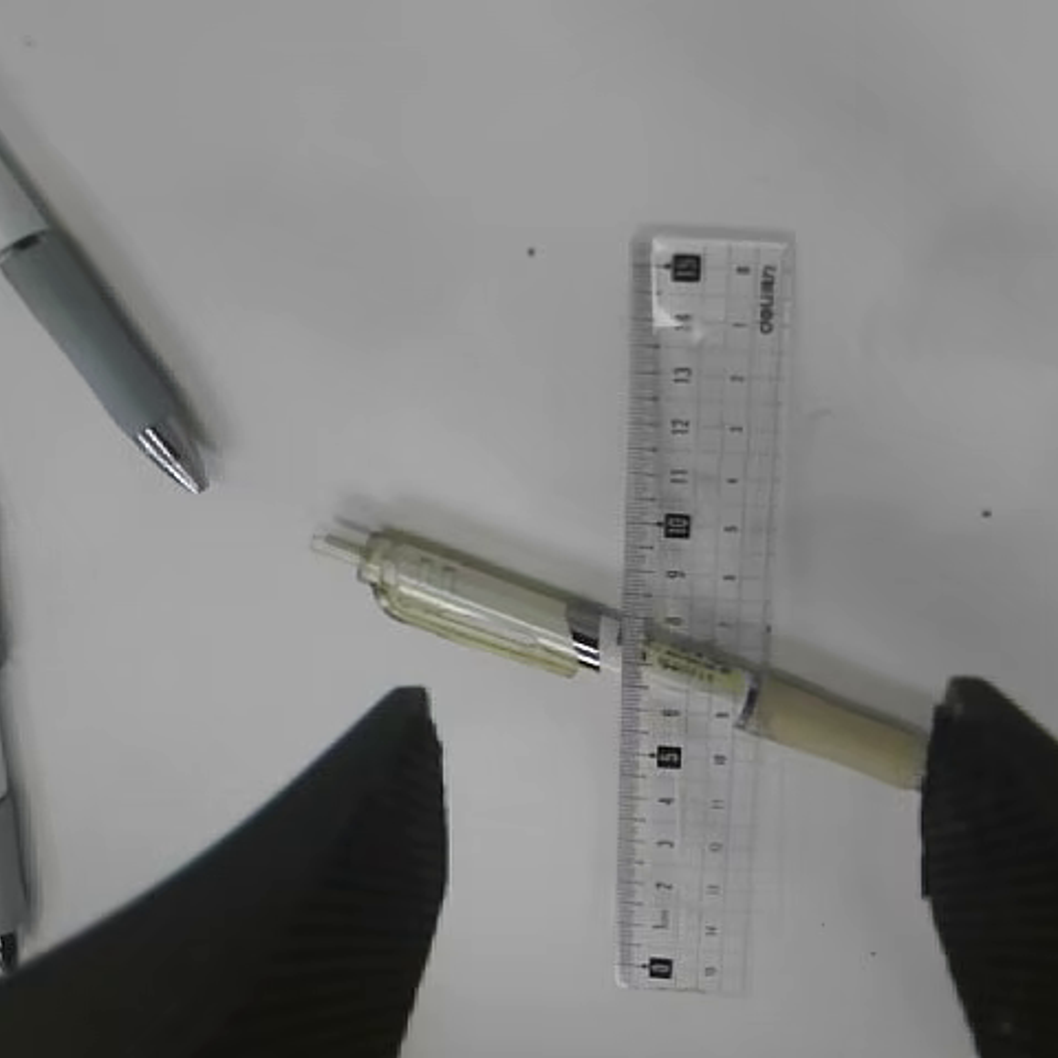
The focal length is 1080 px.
grip width for the ruler:
0.03 m.
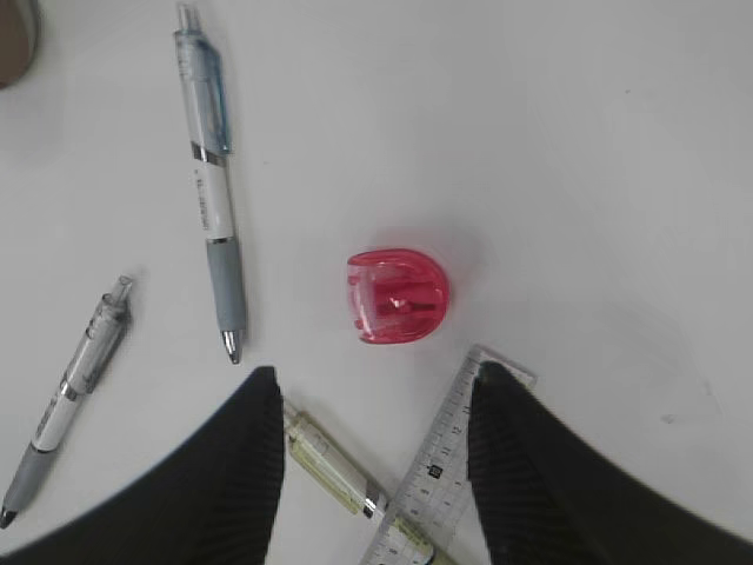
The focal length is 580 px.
grip width for the red pencil sharpener:
0.04 m.
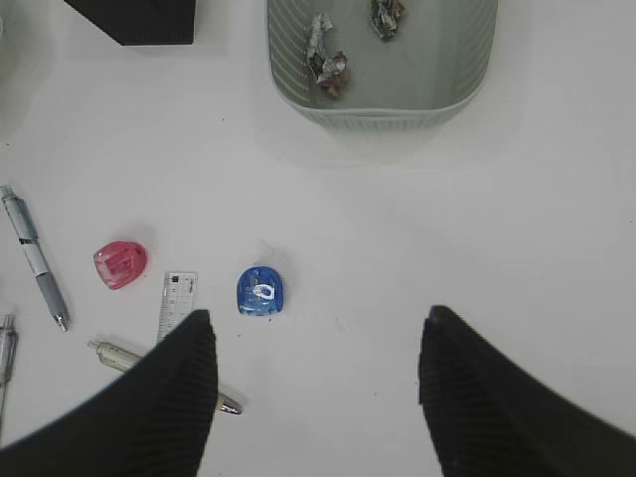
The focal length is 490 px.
grip width for the blue pencil sharpener:
0.04 m.
